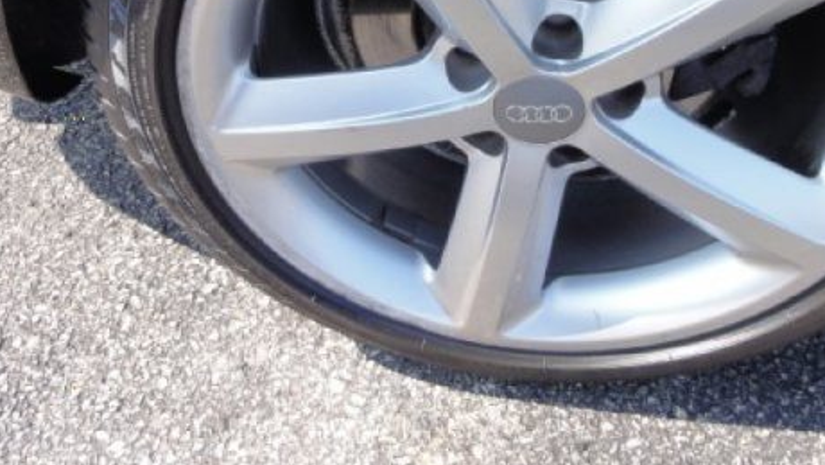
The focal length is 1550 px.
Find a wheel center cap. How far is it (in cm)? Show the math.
Location: (538, 110)
Edges: (494, 108), (581, 110)
Span in the image = sqrt((581 - 494)^2 + (110 - 108)^2) = 87 px
True span: about 6.1 cm
Depth = focal length * true span / span in the image = 1550 * 6.1 / 87 = 108.7 cm
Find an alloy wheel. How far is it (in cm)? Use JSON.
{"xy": [564, 74], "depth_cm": 106.2}
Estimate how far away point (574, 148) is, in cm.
110.9
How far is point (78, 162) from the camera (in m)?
1.453
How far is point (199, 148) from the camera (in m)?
1.119
